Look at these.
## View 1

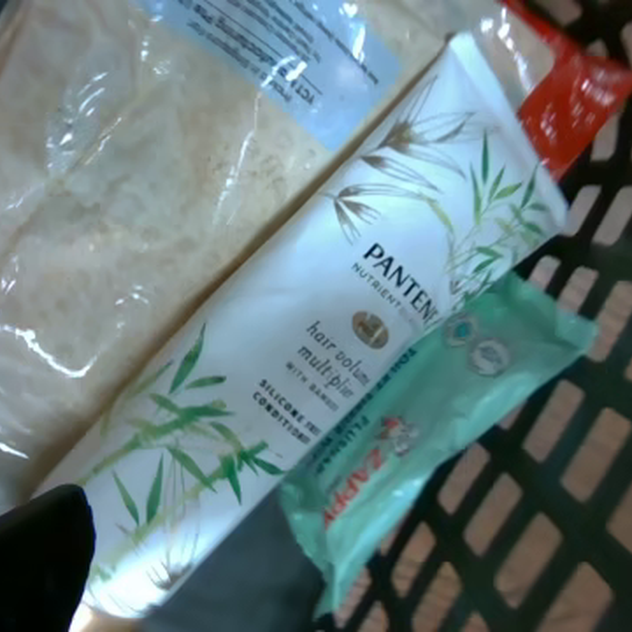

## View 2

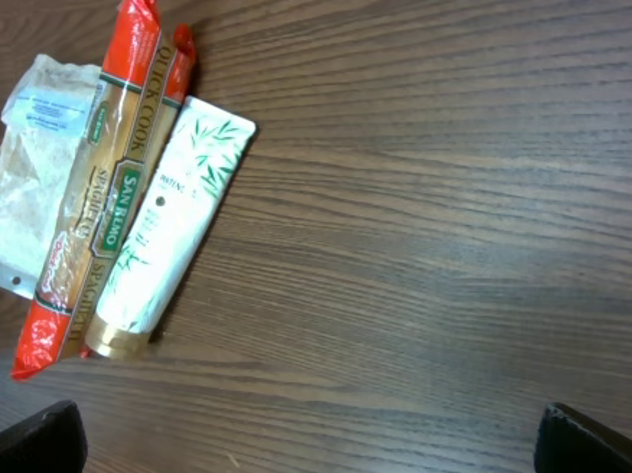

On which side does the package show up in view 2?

left

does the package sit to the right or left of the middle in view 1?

right

